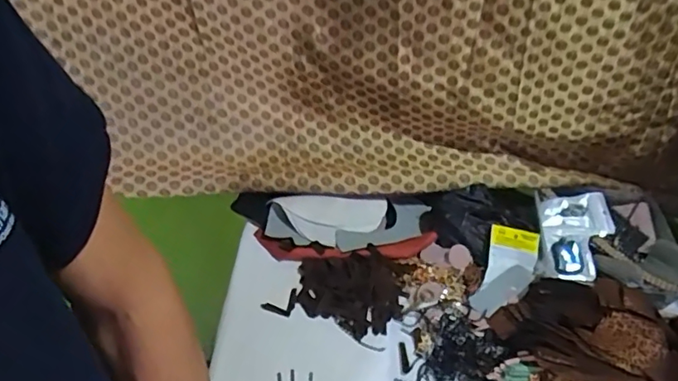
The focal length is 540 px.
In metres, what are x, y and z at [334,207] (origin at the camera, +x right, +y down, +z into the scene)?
(-0.007, 0.027, 0.852)

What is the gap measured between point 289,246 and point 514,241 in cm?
33.1

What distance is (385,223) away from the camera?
0.859m

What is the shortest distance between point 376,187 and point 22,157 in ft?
2.047

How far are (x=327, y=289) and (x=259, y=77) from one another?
35.4 cm

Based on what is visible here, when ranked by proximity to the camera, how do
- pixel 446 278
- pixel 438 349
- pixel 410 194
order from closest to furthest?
1. pixel 438 349
2. pixel 446 278
3. pixel 410 194

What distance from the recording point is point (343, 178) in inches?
33.22

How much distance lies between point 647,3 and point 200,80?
0.644m

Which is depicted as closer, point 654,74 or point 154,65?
point 654,74

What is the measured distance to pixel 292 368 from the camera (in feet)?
2.250

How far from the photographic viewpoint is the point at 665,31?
716 mm

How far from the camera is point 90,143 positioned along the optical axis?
1.118 feet

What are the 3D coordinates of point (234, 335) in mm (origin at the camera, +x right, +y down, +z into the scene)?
(-137, 190, 713)

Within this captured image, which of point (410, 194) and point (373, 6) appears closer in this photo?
point (373, 6)

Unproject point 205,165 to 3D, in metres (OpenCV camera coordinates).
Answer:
(-0.219, -0.041, 0.887)

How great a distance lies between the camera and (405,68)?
31.71 inches

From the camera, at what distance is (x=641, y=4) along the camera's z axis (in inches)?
27.20

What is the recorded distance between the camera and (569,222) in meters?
0.829

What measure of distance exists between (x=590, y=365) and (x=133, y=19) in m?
0.786

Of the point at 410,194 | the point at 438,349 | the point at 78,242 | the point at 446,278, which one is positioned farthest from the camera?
the point at 410,194

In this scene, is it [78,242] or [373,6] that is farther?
[373,6]

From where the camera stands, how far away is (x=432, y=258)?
0.804 meters

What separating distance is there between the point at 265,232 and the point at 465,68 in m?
0.388
